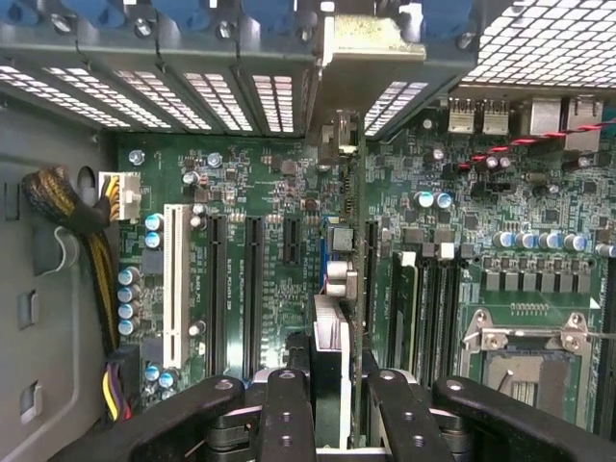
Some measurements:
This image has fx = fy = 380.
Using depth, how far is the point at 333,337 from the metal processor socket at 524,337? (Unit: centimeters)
14.7 cm
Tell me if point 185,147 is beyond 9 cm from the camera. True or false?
True
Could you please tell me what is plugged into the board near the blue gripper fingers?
The gripper fingers are actually black, and an upright expansion card is in the slot near them.
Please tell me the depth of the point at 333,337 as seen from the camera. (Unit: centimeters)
12.4 cm
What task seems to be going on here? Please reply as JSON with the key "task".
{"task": "inserting or removing an expansion card in a computer"}
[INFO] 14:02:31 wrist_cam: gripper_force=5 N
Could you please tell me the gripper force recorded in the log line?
5 N
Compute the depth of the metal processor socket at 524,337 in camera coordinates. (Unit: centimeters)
21.3 cm
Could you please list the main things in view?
Circuit board, slots, cables, metal case, black gripper
